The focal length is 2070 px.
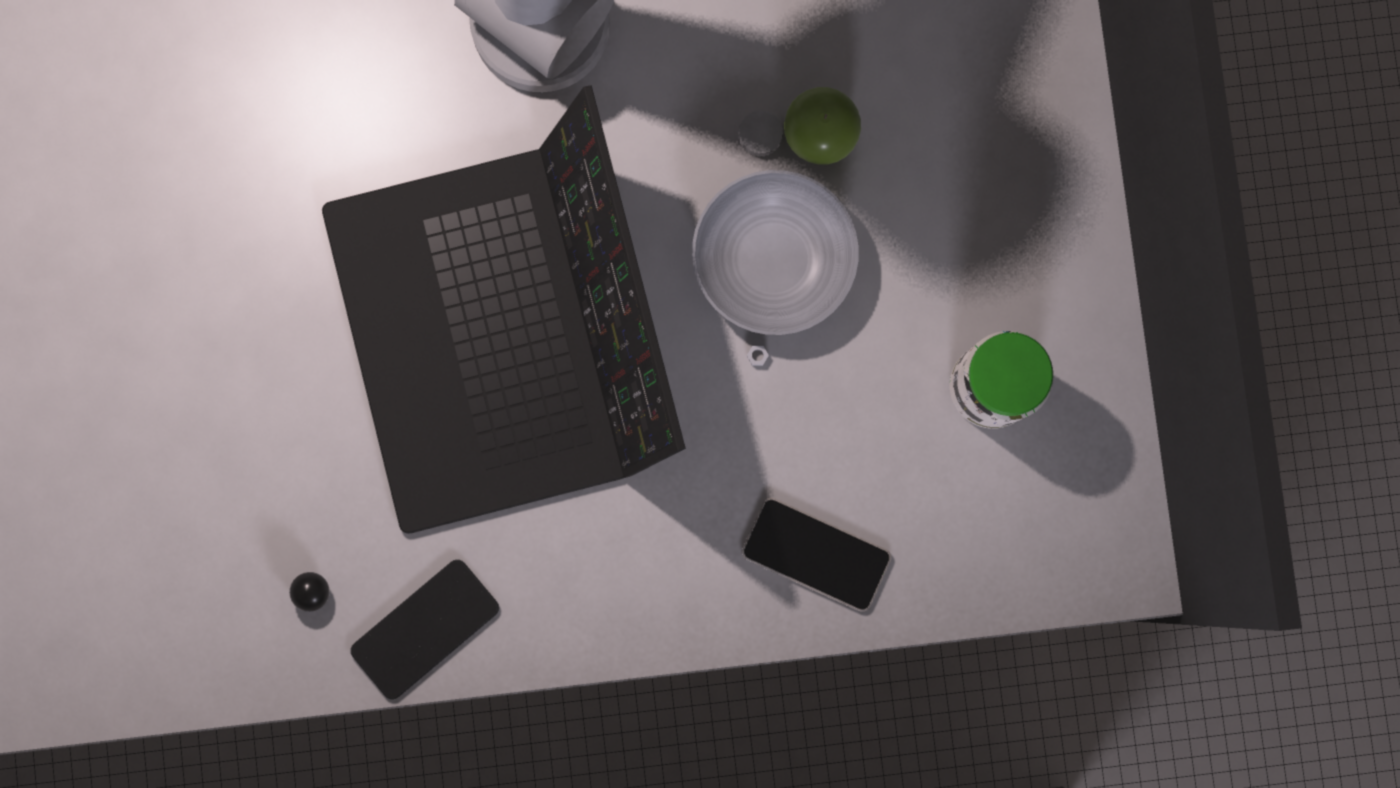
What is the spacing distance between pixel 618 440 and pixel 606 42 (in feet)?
1.358

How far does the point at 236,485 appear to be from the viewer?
2.103 metres

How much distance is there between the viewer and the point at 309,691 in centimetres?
208.4

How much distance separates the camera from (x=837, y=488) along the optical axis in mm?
2112

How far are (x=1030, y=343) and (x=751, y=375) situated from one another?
0.966 feet

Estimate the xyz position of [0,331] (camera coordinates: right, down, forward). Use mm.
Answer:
(-713, -64, 2114)

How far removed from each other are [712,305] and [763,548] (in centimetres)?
25.1

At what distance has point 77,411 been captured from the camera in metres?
2.107

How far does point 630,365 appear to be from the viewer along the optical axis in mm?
1981

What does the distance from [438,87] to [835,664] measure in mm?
1223

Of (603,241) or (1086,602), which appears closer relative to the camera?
(603,241)

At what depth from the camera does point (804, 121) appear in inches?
81.83

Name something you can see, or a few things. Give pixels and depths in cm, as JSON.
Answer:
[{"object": "phone", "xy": [424, 629], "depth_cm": 208.4}, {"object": "laptop", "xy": [504, 329], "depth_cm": 210.9}]

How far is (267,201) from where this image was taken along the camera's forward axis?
6.991ft

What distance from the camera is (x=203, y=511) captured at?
2.100 metres

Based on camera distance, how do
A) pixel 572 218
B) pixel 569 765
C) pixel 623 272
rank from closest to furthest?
pixel 623 272, pixel 572 218, pixel 569 765

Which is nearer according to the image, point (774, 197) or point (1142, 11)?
point (1142, 11)

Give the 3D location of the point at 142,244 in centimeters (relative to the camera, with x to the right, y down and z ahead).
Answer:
(-57.1, -15.3, 212.5)
